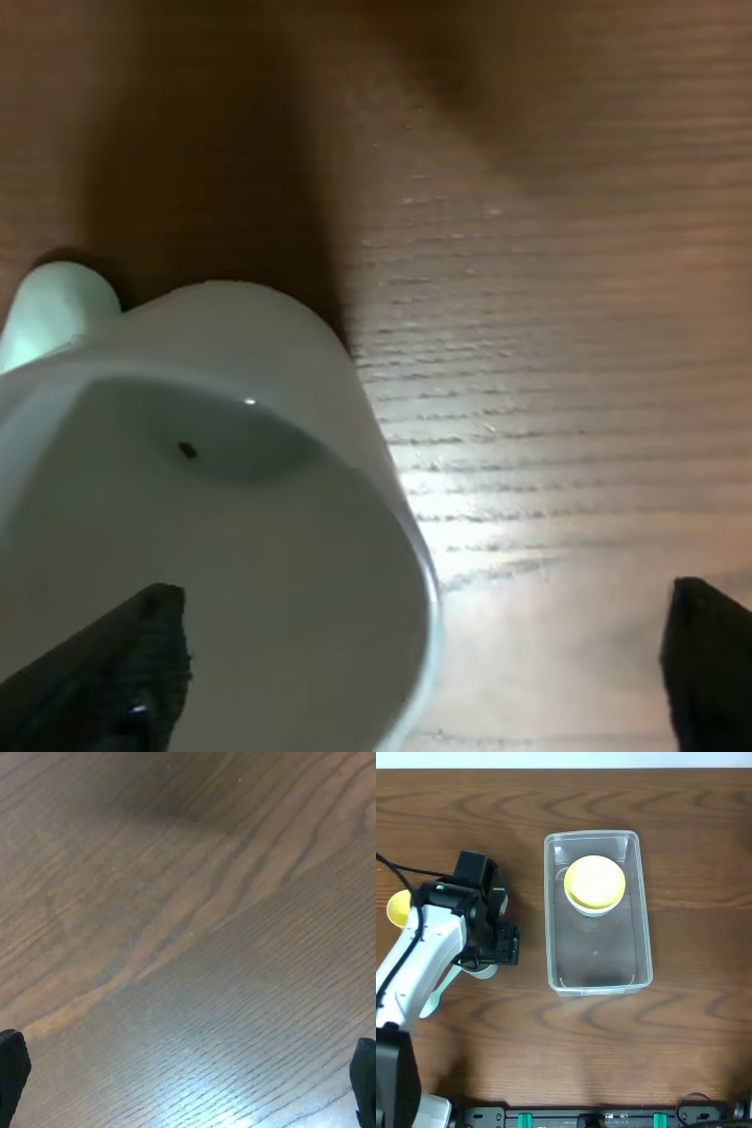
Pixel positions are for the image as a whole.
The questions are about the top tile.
gripper pushed 2cm where it points... still short of the cup at pixel [137, 525]? Answer yes or no. Answer: yes
Which way is the cup at pixel [137, 525] from the fingertips, left or right, and how far? (in centimetres) Answer: left: 5.7cm
